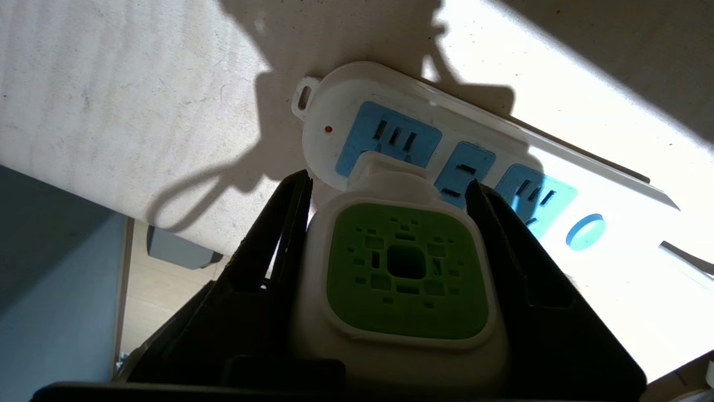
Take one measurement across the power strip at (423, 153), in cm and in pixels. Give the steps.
True size ~ 18.4 cm
Opposite edges: (292, 98), (645, 248)
Size in the image = sqrt((645 - 292)**2 + (248 - 98)**2) = 384 px
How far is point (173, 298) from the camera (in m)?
1.421
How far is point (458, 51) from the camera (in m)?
0.160
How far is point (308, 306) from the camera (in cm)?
7.6
